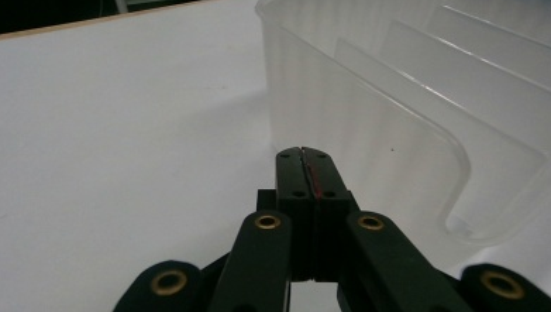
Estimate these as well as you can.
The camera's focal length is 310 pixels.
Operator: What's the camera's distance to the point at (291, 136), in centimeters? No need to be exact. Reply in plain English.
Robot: The point at (291, 136) sits 18 cm from the camera.
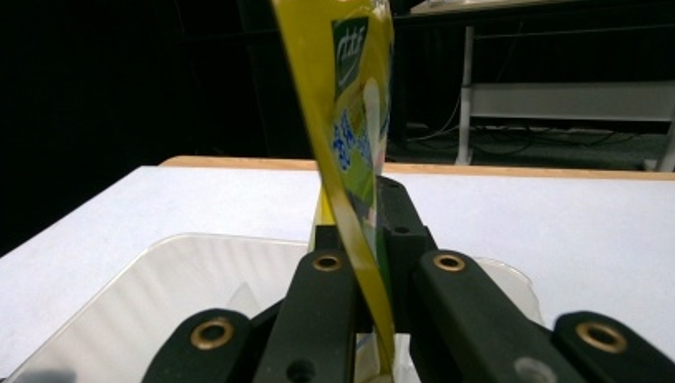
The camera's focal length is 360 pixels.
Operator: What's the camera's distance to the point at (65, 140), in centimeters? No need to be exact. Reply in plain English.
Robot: The point at (65, 140) sits 101 cm from the camera.
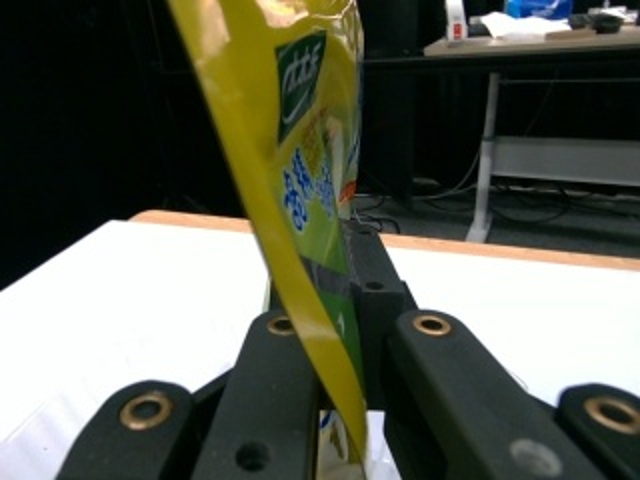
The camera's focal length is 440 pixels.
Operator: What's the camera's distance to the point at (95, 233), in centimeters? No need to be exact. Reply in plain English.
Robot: The point at (95, 233) sits 60 cm from the camera.
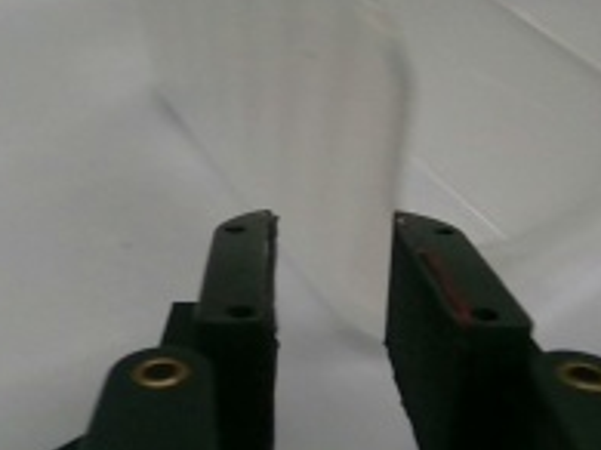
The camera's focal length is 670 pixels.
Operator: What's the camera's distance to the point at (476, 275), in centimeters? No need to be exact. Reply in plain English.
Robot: The point at (476, 275) sits 9 cm from the camera.
